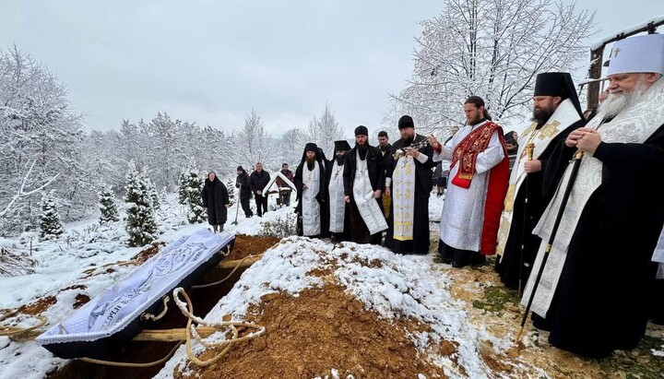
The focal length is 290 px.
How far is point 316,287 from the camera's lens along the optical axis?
257cm

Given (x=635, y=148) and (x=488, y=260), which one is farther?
(x=488, y=260)

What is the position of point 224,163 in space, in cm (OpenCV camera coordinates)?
(-1573, -378, 4269)

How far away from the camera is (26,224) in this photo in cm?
1417

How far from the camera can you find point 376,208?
16.4 feet

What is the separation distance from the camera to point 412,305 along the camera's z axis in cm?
251

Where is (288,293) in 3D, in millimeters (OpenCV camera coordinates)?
(-374, 889, 2488)

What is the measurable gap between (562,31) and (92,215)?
2901cm

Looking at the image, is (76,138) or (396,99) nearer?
(396,99)

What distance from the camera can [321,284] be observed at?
260 centimetres

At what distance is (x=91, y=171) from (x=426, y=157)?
77.7 feet

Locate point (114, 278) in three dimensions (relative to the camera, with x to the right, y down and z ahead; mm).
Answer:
(-2895, 1180, 3887)

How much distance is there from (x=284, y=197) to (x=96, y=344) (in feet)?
39.3

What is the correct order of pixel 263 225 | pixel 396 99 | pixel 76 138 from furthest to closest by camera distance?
1. pixel 76 138
2. pixel 396 99
3. pixel 263 225

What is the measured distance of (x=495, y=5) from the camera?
8688 mm

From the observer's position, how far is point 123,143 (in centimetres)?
4494

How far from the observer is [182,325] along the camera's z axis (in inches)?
138

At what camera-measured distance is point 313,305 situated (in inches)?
89.7

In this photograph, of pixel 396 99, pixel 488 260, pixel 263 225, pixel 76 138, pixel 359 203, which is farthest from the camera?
pixel 76 138

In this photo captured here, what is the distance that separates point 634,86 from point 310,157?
188 inches

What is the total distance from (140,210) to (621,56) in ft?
36.3

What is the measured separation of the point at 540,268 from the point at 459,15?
9.58 metres

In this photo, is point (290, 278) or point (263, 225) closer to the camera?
point (290, 278)
